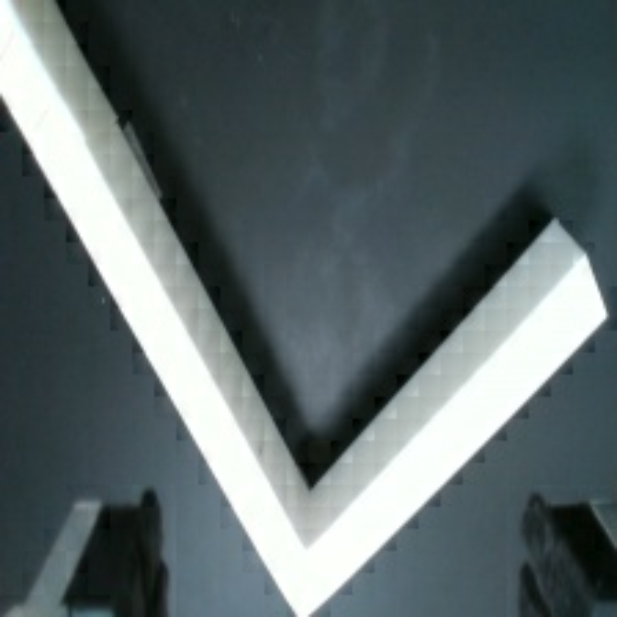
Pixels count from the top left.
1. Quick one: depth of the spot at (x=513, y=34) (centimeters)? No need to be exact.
Depth: 19 cm.
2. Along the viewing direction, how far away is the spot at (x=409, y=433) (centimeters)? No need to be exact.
I'd estimate 21 cm.
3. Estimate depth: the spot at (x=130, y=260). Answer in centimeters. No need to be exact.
19 cm from the camera.
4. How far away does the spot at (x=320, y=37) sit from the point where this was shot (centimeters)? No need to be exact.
It's 20 cm away.
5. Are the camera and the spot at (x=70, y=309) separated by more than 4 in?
Yes
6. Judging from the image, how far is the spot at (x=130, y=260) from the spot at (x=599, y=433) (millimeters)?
The distance is about 242 mm.
